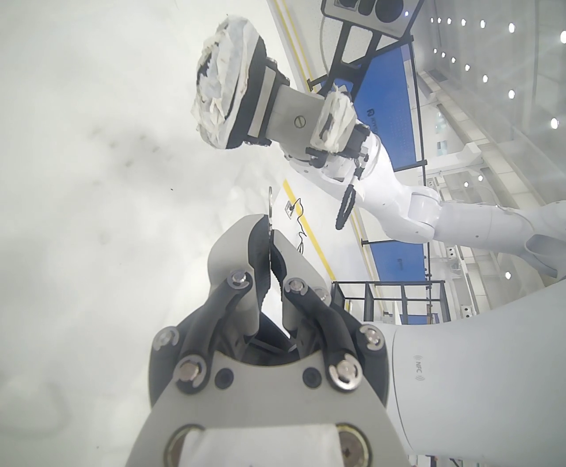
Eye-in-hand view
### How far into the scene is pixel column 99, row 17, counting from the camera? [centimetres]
15.5

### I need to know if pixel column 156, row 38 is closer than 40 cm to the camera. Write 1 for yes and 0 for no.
1

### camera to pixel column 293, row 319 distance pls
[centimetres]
8.3

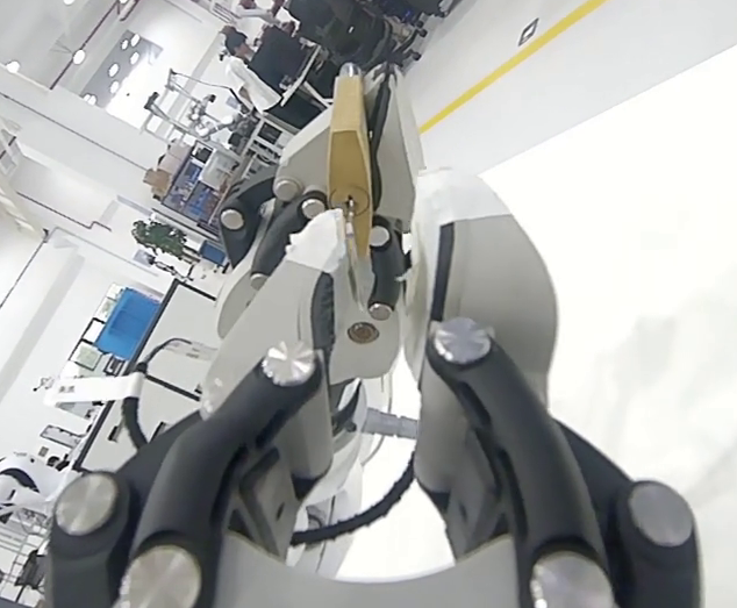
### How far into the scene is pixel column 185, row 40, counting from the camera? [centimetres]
566.4

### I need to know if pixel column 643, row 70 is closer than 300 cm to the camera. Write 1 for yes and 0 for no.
1

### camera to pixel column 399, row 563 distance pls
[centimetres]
50.6

